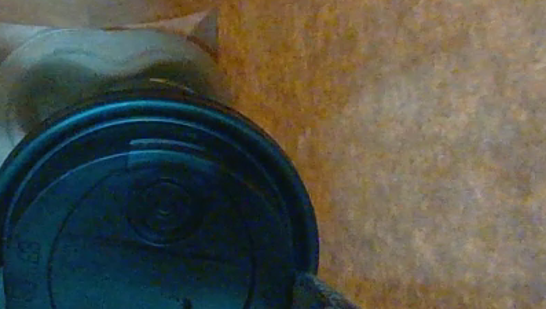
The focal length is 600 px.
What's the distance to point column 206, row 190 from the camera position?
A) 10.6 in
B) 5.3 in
B) 5.3 in
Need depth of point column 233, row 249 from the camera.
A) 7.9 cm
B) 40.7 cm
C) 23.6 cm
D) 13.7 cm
D) 13.7 cm
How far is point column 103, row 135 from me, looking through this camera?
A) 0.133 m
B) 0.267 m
A) 0.133 m
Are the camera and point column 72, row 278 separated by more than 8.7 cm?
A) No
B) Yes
B) Yes
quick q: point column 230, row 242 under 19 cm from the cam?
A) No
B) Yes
B) Yes
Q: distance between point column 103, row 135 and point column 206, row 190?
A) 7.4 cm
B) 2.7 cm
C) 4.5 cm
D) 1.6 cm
B) 2.7 cm
